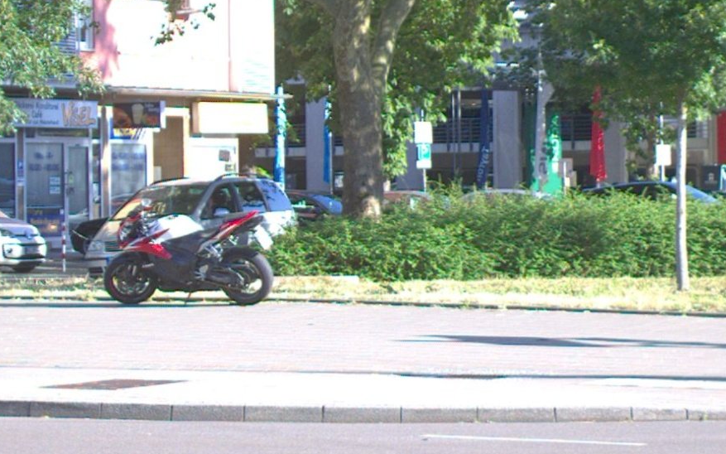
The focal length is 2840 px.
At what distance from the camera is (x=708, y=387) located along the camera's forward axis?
67.0 feet

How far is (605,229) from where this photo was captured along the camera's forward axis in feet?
140

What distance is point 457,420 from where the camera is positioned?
18173 millimetres

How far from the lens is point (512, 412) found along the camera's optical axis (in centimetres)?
1856

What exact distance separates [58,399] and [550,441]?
4248mm

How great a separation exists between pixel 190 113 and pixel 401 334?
137 ft

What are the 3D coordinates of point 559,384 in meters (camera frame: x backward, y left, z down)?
(-20.49, -1.41, 1.13)

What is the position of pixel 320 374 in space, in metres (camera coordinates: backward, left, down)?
(-21.57, 0.32, 1.11)

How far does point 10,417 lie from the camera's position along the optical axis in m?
18.3

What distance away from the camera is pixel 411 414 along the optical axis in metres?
18.6

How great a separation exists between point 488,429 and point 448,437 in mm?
710

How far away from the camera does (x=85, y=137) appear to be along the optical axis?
6210 cm

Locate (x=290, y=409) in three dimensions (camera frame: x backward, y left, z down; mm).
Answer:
(-18717, 479, 1196)

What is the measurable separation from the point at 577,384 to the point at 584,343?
4097mm

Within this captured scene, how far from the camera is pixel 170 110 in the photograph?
207 ft

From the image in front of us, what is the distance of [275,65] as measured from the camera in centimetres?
6920
